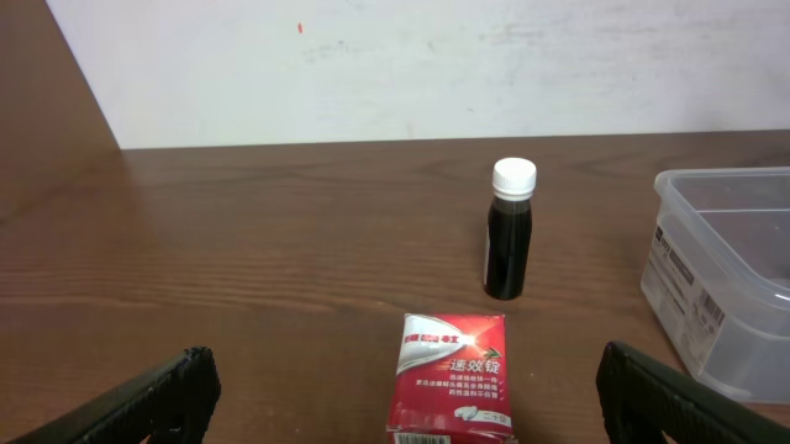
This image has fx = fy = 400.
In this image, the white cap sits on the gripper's right.
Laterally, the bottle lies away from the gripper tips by 8 centimeters to the right.
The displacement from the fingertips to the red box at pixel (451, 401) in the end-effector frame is 3 centimeters to the right, 9 centimeters down and 7 centimeters forward.
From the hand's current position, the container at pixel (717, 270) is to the right.
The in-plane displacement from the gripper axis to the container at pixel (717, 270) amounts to 19 centimeters to the right and 5 centimeters down.
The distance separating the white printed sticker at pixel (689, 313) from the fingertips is 26 centimeters.
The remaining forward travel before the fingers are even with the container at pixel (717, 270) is 12 centimeters.
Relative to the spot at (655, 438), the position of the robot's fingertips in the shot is higher.
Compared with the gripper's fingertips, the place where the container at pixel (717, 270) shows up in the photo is higher.
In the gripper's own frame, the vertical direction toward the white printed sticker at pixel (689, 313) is down.
